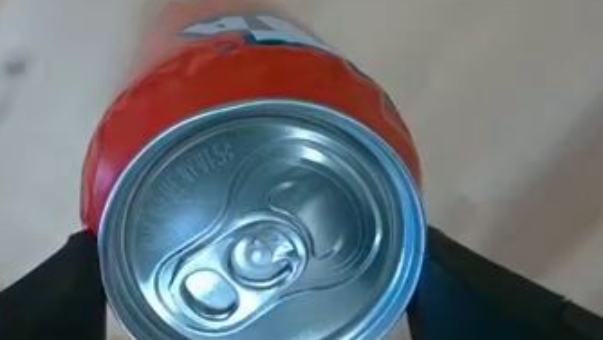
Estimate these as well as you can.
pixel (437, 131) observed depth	26.3 centimeters.
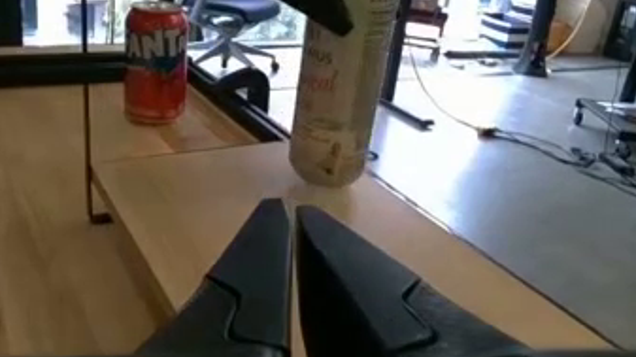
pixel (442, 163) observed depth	293.5 centimeters.
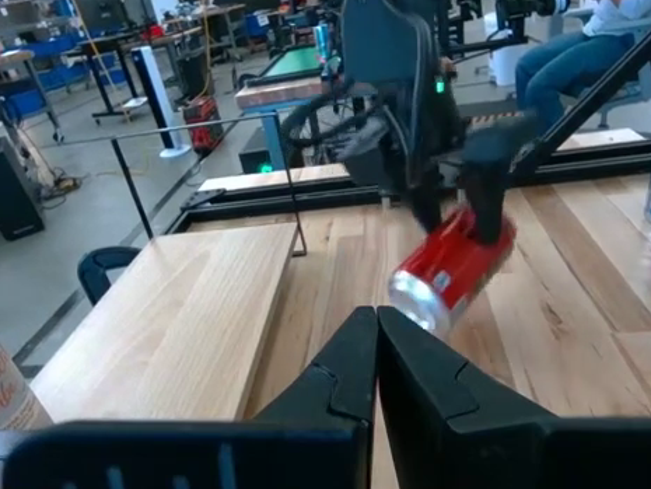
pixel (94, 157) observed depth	446.5 centimeters.
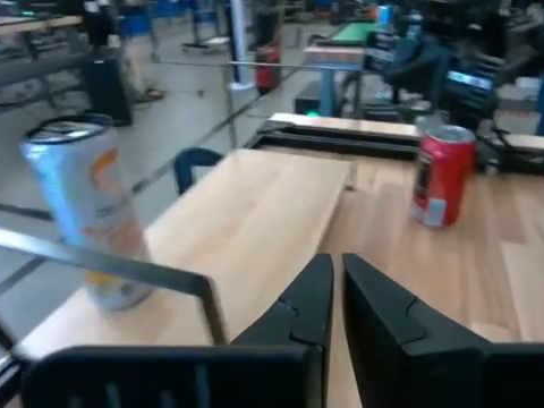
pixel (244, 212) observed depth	44.9 centimeters.
